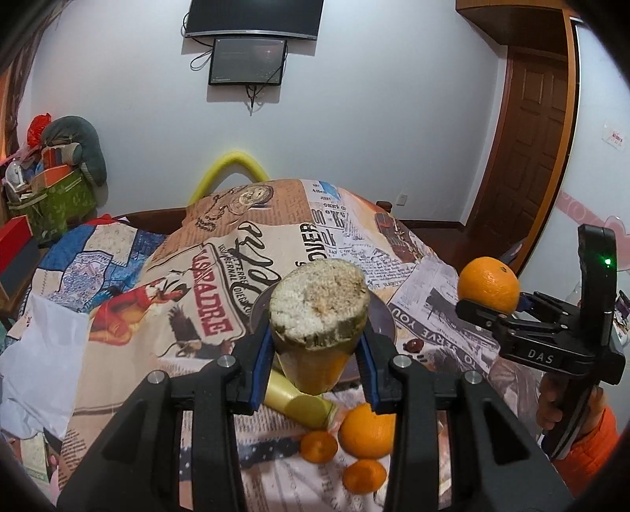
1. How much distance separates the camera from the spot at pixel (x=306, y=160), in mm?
1457mm.
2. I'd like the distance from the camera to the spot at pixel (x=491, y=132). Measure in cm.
160.0cm.
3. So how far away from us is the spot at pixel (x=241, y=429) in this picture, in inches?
7.2in.
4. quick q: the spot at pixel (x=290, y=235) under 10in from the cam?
No.
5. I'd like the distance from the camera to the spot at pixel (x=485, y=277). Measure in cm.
17.0cm.
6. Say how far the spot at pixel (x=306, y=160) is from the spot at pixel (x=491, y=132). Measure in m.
1.774m.
